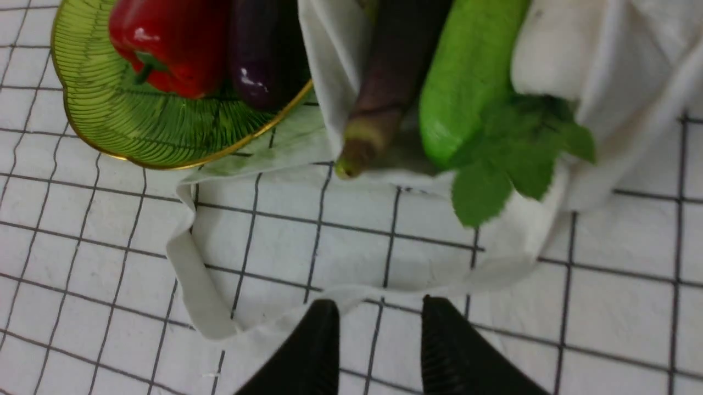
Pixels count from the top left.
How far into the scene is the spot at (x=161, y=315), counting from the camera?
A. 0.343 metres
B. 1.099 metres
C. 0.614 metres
A.
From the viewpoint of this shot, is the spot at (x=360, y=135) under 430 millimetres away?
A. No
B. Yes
B.
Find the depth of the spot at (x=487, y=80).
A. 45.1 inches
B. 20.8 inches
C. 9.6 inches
C.
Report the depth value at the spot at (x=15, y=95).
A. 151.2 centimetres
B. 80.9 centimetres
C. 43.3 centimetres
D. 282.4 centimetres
C.
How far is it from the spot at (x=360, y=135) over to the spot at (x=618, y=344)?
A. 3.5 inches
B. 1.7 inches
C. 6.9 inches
C.
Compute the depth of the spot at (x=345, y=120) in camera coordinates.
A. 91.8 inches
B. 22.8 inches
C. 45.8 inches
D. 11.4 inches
D.
